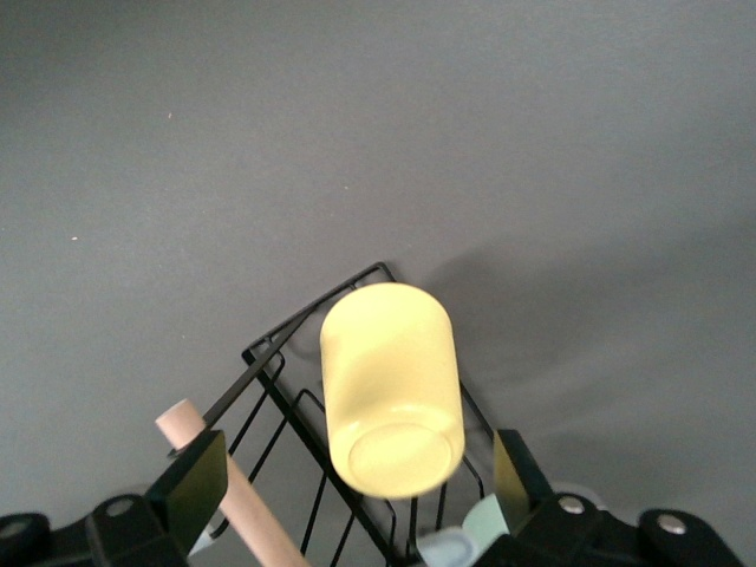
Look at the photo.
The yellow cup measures 6.1 centimetres across.
